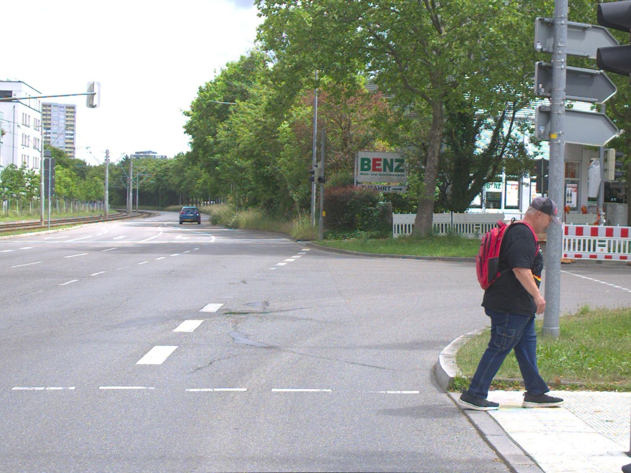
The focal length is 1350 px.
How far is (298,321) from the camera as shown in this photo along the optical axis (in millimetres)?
17404

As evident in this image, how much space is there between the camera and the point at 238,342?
582 inches

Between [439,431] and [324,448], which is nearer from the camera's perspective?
[324,448]

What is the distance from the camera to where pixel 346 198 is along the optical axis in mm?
53347

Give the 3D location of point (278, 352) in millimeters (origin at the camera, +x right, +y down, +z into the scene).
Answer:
(-384, 1202, 14011)

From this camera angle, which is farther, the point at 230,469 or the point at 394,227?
the point at 394,227

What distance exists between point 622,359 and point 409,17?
3079cm

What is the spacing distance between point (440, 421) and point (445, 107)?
37.6m

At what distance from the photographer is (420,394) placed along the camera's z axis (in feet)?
36.4

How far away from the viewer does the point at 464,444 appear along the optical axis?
885 cm

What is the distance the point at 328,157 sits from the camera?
190 ft

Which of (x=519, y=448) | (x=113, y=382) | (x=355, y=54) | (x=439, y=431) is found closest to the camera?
(x=519, y=448)

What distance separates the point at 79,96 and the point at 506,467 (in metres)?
46.4

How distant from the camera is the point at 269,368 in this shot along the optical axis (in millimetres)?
12661

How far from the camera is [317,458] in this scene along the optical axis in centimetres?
833

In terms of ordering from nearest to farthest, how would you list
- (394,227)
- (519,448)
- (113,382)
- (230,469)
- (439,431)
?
(230,469)
(519,448)
(439,431)
(113,382)
(394,227)

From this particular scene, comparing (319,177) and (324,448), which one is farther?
(319,177)

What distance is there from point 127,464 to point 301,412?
232 cm

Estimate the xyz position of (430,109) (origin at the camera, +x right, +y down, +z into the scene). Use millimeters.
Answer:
(4564, -5019, 53836)

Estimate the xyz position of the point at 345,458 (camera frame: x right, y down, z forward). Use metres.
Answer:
(0.19, 1.36, 8.31)

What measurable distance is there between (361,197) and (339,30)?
12712 millimetres

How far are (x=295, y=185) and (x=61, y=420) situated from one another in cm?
6141

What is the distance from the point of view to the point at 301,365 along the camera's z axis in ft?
42.5
